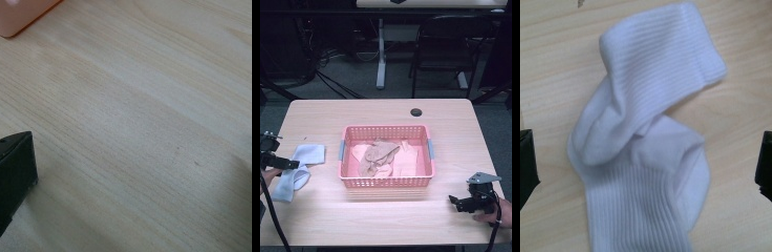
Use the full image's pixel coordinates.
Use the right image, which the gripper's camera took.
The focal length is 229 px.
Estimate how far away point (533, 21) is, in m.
0.205
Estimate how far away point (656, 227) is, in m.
0.151
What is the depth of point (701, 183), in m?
0.174
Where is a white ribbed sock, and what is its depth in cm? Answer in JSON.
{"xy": [644, 142], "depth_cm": 16.6}
